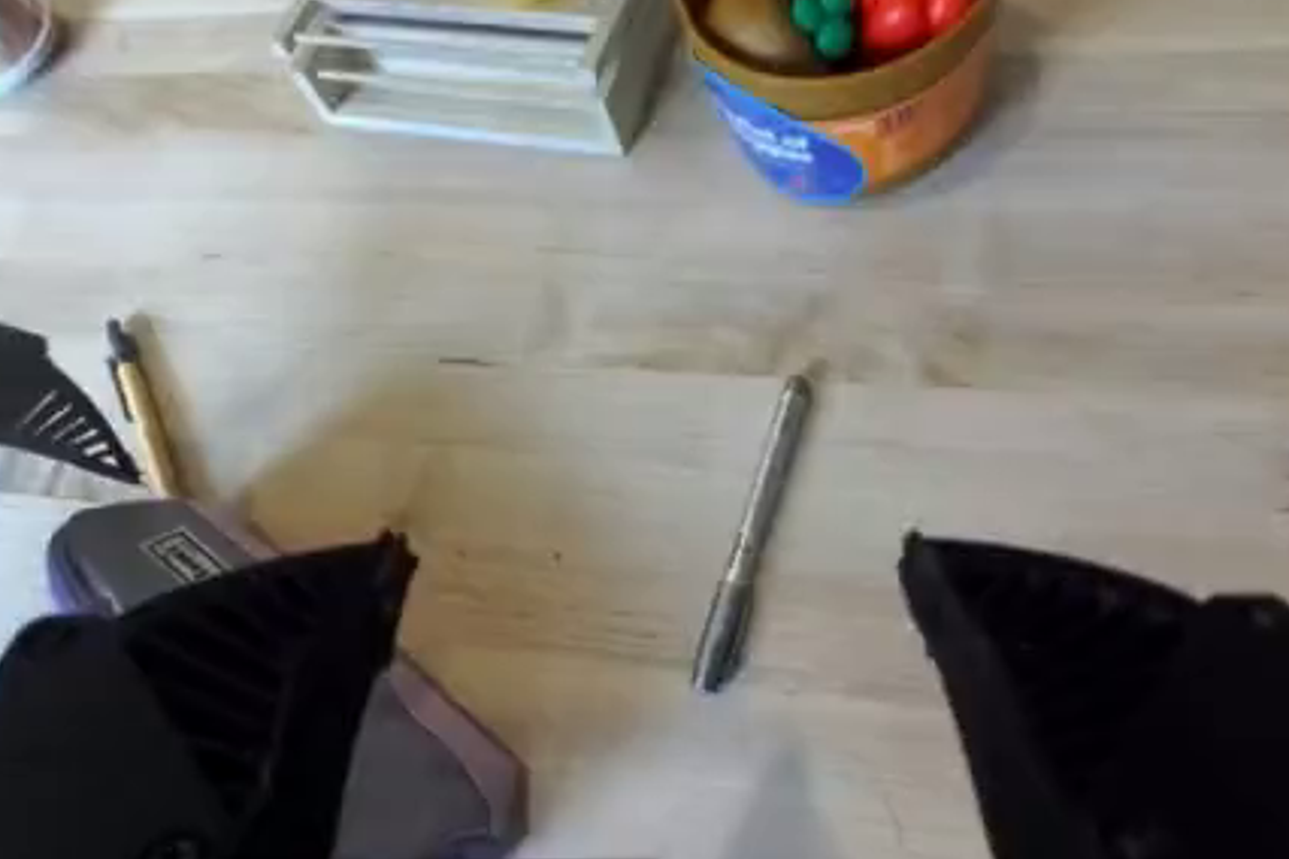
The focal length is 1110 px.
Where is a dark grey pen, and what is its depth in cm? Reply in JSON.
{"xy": [724, 636], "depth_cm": 44.9}
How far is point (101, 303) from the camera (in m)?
0.611
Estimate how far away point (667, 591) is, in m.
0.468
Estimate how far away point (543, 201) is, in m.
0.566
